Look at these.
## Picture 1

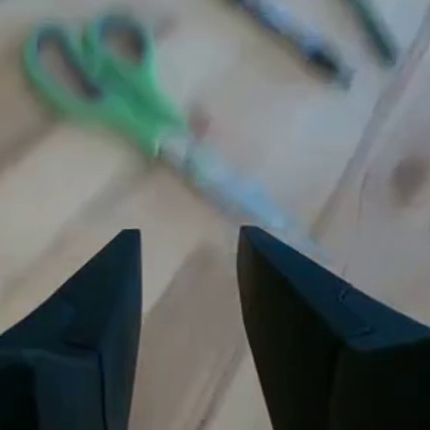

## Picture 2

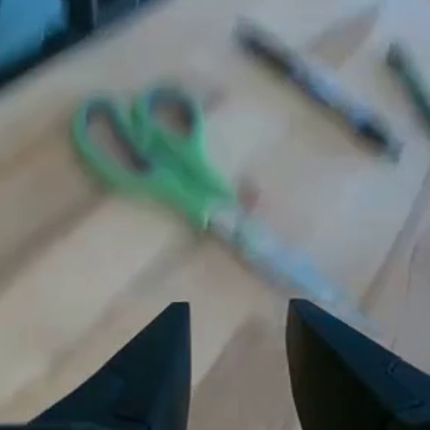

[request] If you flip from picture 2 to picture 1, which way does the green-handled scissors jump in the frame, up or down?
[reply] up
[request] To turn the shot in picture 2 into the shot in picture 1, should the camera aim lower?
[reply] yes
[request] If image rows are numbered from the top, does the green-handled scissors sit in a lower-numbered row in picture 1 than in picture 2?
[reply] yes
